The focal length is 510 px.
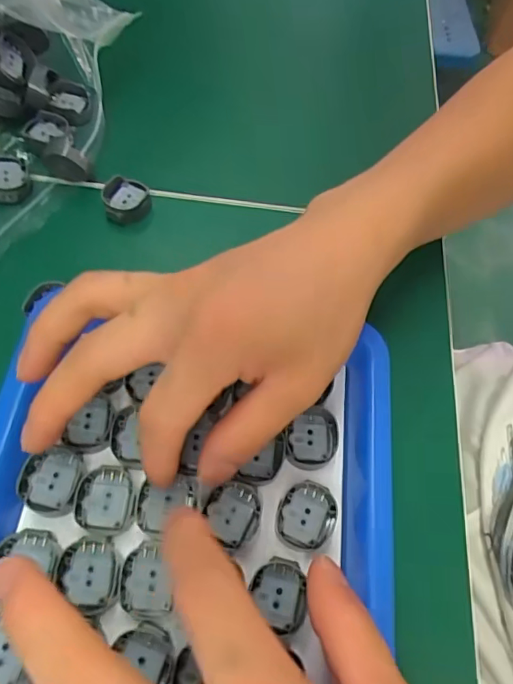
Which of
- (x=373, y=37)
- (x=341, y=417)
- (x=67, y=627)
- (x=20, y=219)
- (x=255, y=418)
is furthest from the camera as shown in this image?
(x=373, y=37)

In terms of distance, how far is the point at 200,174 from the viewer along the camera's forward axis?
2.876ft

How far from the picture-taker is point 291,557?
221 mm

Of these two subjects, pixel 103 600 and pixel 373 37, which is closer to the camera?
pixel 103 600

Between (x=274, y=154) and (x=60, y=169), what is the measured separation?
62.5 cm

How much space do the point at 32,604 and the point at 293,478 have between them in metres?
0.121

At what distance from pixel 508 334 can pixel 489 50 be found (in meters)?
0.882

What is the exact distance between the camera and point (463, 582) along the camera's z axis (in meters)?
0.229

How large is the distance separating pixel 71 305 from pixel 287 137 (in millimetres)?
727

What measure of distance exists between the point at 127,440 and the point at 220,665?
0.120 meters

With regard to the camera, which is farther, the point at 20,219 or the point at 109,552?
the point at 20,219

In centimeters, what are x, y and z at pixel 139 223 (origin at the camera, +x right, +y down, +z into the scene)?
(-7.2, -7.3, 31.5)

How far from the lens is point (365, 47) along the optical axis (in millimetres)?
697

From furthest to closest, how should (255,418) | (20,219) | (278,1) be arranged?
1. (278,1)
2. (20,219)
3. (255,418)

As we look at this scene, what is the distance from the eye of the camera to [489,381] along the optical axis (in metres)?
0.348

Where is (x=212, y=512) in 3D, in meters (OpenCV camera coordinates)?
(-0.019, 0.075, 0.225)

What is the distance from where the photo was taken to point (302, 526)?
22.3cm

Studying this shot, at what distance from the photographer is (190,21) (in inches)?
23.92

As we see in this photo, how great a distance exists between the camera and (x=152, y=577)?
211 millimetres

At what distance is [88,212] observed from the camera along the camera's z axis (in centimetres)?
31.0

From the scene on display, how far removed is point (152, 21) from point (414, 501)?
0.617 m

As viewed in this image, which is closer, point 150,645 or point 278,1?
point 150,645

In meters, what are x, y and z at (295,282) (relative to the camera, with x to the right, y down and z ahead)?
(0.014, -0.022, 0.187)
